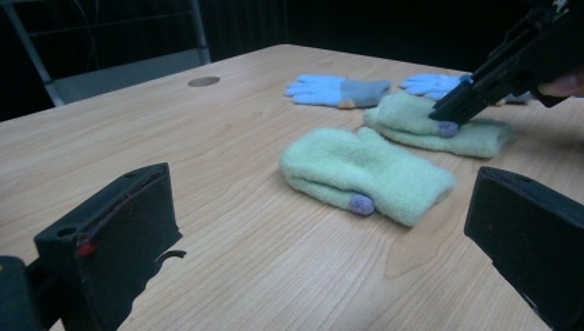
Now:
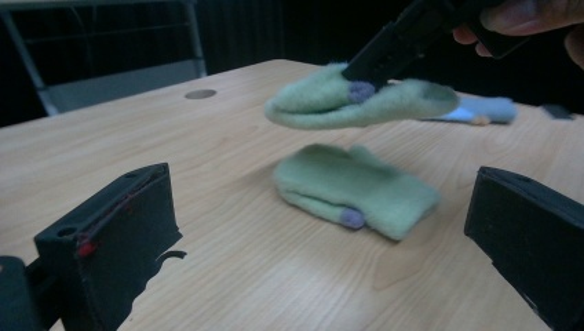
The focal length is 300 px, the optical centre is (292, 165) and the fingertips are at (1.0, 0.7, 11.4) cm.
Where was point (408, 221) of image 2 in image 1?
[421, 206]
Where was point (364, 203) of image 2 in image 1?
[374, 188]
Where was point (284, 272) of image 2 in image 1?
[291, 260]
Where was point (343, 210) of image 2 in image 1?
[352, 196]
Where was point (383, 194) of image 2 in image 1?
[394, 179]
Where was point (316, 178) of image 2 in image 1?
[323, 163]
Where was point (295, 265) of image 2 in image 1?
[303, 253]
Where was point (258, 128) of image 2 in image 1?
[263, 114]
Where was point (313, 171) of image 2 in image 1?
[320, 156]
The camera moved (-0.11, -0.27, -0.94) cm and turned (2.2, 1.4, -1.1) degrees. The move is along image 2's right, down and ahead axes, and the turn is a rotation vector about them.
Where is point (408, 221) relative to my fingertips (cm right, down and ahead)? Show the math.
In image 1: (421, 206)
Lens distortion: small
With the camera's turn undone = (421, 206) rotated by (-2.2, -1.4, 1.1) degrees = (412, 220)
Parallax in x = 412 - 408 = 4 px, too small to triangulate
Depth: about 18.8 cm
Right of the camera = (x - centre x) * depth / focal length = (408 - 292) * 18.8 / 300 = 7.3 cm
Down from the camera = (y - centre y) * depth / focal length = (221 - 165) * 18.8 / 300 = 3.5 cm
Offset = (right, down, depth) - fingertips = (7.3, 3.5, 18.8) - (1.0, 0.7, 11.4) = (6.3, 2.8, 7.4) cm
Would the fingertips close on that exact spot? no
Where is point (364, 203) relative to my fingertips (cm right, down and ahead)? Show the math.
In image 1: (374, 188)
Lens distortion: small
With the camera's turn undone = (374, 188) rotated by (-2.2, -1.4, 1.1) degrees = (366, 201)
Parallax in x = 366 - 364 = 2 px, too small to triangulate
Depth: about 20.1 cm
Right of the camera = (x - centre x) * depth / focal length = (364 - 292) * 20.1 / 300 = 4.8 cm
Down from the camera = (y - centre y) * depth / focal length = (203 - 165) * 20.1 / 300 = 2.5 cm
Offset = (right, down, depth) - fingertips = (4.8, 2.5, 20.1) - (1.0, 0.7, 11.4) = (3.8, 1.8, 8.7) cm
Would the fingertips close on that exact spot? no
